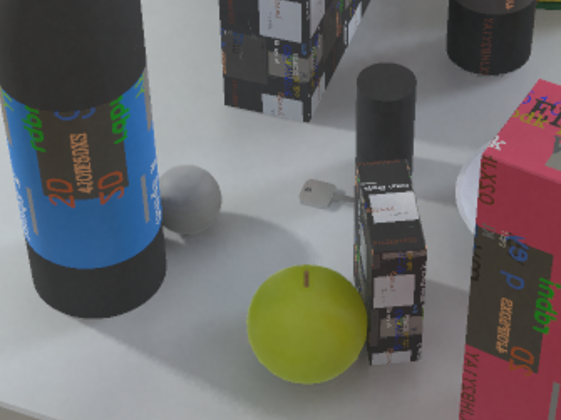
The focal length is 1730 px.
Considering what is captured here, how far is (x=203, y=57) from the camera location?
1.103 meters

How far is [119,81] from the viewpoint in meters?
0.841

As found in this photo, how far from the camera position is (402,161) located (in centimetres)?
90.3

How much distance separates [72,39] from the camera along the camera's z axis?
81.2cm

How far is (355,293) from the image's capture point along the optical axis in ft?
2.919

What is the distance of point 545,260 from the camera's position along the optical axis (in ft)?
2.425

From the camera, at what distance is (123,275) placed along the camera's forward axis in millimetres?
926

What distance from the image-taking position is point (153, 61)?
1.102 m

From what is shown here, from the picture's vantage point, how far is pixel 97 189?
0.878 m
